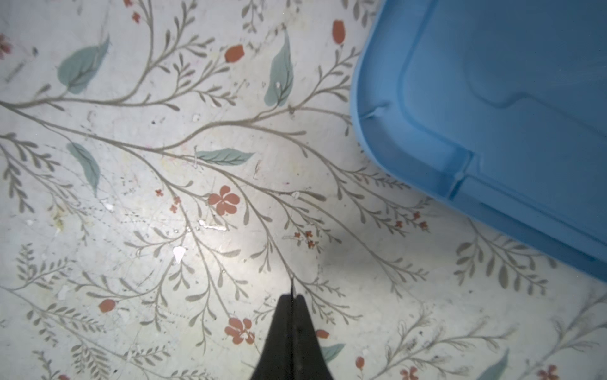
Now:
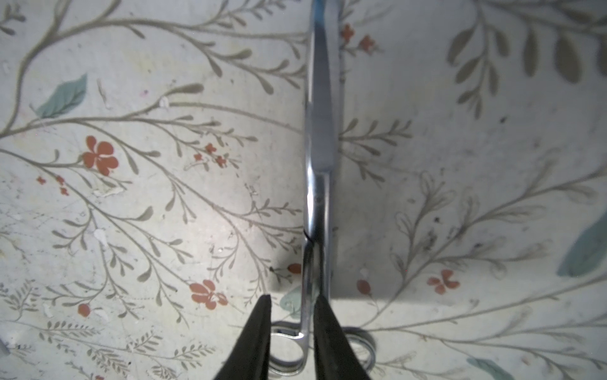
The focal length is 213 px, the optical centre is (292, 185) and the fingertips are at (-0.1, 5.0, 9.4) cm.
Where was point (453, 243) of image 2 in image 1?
[424, 350]
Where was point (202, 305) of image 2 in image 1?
[229, 337]
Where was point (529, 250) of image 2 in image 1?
[461, 369]
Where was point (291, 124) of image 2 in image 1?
[367, 244]
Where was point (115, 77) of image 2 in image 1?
[272, 165]
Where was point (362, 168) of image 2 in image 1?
[393, 285]
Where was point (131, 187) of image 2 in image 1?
[234, 231]
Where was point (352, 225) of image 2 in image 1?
[372, 318]
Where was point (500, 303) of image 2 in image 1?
out of view
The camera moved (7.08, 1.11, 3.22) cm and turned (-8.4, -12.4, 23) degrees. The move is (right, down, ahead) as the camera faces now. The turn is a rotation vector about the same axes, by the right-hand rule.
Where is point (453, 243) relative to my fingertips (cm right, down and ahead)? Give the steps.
Same point in image 1: (424, 350)
Lens distortion: small
With the camera's turn undone = (424, 350) rotated by (8.4, 12.4, -23) degrees = (541, 254)
Shift in x = 541 - 453 = 88 px
Pixels from centre = 541 - 292 = 249 px
Depth = (focal length * move right - pixels from centre * move ahead) / shift = (213 * 7.08 - 249 * 3.22) / 88 = (1508.04 - 801.78) / 88 = 706.26 / 88 = 8.0 cm
Right of the camera = (x - centre x) * depth / focal length = (453 - 292) * 8.0 / 213 = 6.0 cm
Down from the camera = (y - centre y) * depth / focal length = (243 - 185) * 8.0 / 213 = 2.2 cm
From the fingertips = (right, down, depth) - fingertips = (6.0, 2.2, 8.0) - (-0.1, 5.0, 9.4) = (6.1, -2.8, -1.4) cm
Between the fingers? no
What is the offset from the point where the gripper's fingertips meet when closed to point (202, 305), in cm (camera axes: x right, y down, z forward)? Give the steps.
Same point in image 1: (229, 337)
Lens distortion: small
With the camera's turn undone = (229, 337) rotated by (8.4, 12.4, -23) degrees = (331, 296)
Shift in x = 331 - 202 = 129 px
Pixels from centre = 331 - 292 = 39 px
Depth = (focal length * move right - pixels from centre * move ahead) / shift = (213 * 7.08 - 39 * 3.22) / 129 = (1508.04 - 125.58) / 129 = 1382.46 / 129 = 10.7 cm
Right of the camera ≈ -4.5 cm
Down from the camera ≈ 5.6 cm
From the fingertips = (right, down, depth) - fingertips = (-4.5, 5.6, 10.7) - (-0.1, 5.0, 9.4) = (-4.4, 0.6, 1.3) cm
Between the fingers? maybe
